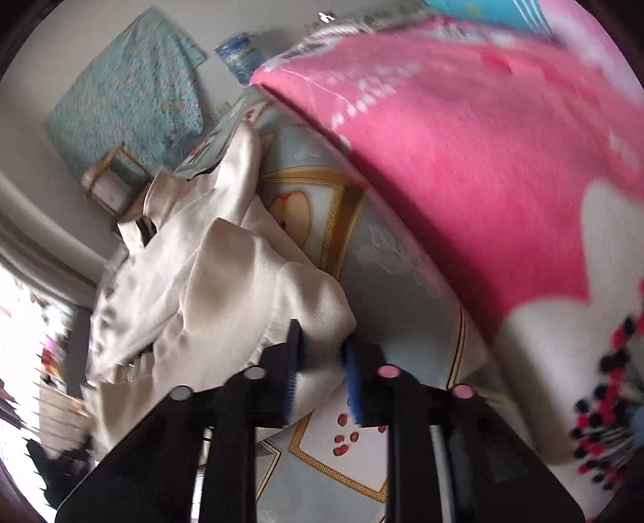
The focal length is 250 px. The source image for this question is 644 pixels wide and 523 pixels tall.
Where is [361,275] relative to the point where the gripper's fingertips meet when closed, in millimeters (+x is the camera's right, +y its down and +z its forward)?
(22, -31, 10)

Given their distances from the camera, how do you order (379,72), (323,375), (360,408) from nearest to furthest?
(360,408)
(323,375)
(379,72)

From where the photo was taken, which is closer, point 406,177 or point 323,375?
point 323,375

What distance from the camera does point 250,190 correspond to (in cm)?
21.7

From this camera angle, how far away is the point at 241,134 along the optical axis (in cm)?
26.3

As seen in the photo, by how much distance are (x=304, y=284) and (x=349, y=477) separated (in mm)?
107

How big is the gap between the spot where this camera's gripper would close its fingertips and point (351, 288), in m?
0.03

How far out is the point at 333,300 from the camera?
0.11 meters

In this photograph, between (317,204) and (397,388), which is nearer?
(397,388)

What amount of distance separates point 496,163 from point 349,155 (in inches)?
5.65

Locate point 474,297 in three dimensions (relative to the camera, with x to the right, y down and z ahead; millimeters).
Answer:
(90, 19, 124)

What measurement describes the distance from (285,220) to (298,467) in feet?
0.58

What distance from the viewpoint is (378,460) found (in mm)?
90

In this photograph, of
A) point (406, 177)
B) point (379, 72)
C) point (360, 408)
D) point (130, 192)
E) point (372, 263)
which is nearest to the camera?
point (360, 408)

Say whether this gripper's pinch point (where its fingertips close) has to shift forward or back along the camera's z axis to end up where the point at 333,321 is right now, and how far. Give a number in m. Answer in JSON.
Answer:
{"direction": "back", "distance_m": 0.023}

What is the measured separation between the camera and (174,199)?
0.32 m

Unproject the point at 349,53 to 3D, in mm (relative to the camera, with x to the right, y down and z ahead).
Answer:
(54, -383, 321)

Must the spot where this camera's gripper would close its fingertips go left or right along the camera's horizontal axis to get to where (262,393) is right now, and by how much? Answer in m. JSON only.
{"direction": "left", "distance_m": 0.020}

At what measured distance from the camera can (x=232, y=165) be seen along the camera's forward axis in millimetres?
259

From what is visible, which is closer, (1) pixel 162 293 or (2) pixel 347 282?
(2) pixel 347 282

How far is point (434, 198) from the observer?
147 mm

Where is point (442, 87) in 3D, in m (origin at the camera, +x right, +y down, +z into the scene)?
(0.114, -0.165, 0.164)

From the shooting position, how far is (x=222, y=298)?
160 mm

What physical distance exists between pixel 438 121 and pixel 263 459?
265mm

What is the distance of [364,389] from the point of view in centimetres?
7.4

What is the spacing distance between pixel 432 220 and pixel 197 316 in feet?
0.59

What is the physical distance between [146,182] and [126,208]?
191 millimetres
